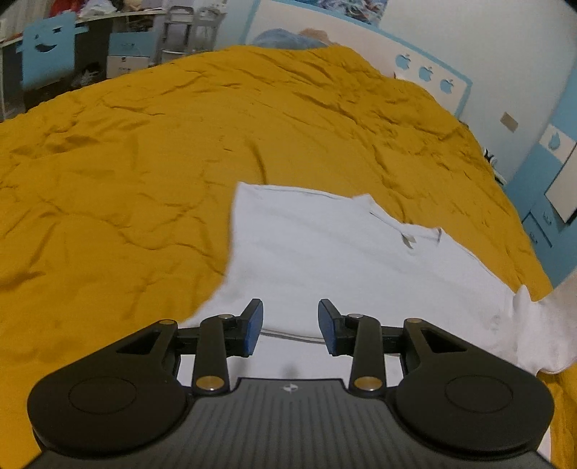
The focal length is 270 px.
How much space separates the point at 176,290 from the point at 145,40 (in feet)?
6.198

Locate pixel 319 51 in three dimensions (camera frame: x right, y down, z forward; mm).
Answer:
(165, -989, 1141)

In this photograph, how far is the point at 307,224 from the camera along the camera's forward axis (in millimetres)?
356

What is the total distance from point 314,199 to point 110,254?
294 millimetres

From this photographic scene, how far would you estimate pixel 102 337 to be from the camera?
0.578 feet

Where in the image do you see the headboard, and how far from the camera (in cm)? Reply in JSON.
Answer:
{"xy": [426, 72], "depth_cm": 136.4}

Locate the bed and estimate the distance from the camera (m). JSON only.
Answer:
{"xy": [144, 162], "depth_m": 0.365}

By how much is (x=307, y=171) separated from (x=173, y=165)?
0.236 m

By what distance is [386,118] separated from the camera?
1030 millimetres

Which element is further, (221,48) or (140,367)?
(221,48)

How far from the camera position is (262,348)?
21.1 centimetres

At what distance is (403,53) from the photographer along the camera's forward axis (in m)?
1.336

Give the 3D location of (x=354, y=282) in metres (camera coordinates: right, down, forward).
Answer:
(0.079, 0.049, 0.307)

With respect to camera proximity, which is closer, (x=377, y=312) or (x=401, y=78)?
(x=377, y=312)

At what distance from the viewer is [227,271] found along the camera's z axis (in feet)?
0.873

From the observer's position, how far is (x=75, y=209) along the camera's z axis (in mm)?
260

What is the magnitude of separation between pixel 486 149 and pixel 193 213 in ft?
6.608

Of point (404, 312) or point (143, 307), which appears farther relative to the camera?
point (404, 312)

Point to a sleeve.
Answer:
(541, 324)

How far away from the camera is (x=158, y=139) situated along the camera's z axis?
16.44 inches
